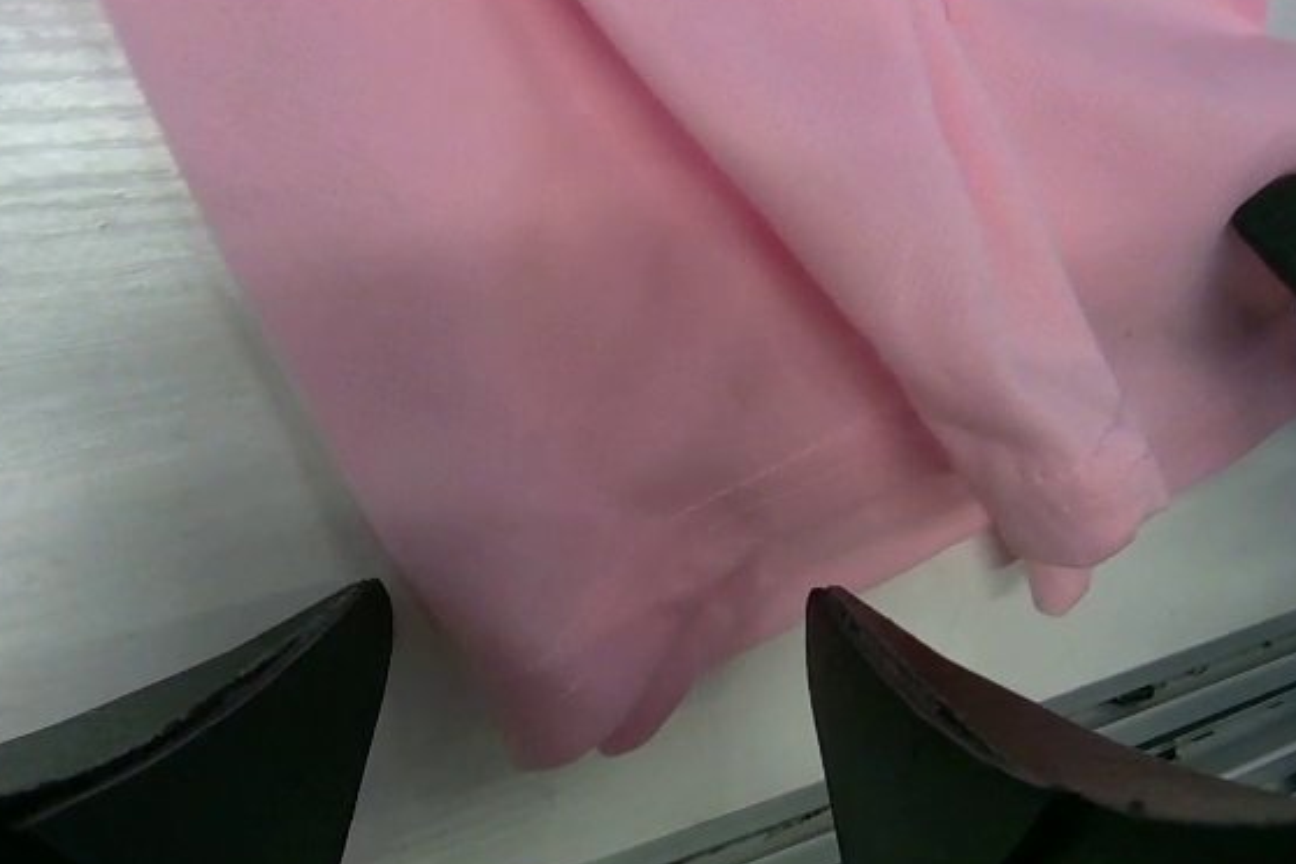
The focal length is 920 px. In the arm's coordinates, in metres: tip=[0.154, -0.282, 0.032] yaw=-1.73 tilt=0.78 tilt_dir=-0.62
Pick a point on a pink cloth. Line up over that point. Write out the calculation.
Pink cloth: at (697, 270)
Where the gripper would land: (566, 575)
Error right in the picture ≈ 0.025 m
Error up in the picture ≈ 0.053 m
Picture right, in the arm's axes = (cos(yaw), sin(yaw)) = (cos(-1.73), sin(-1.73)) = (-0.159, -0.987)
Picture up, in the arm's axes = (-sin(yaw), cos(yaw)) = (0.987, -0.159)
Move = error right × picture right + error up × picture up = 0.025 × (-0.159, -0.987) + 0.053 × (0.987, -0.159) = (0.048, -0.033) m
Target = tip + move = (0.154, -0.282) + (0.048, -0.033) = (0.202, -0.315) m
Length of the move = √(0.048² + (-0.033)²) = 0.058 m
Already lined up (within 0.02 m)? 0.058 ≥ 0.02, so no
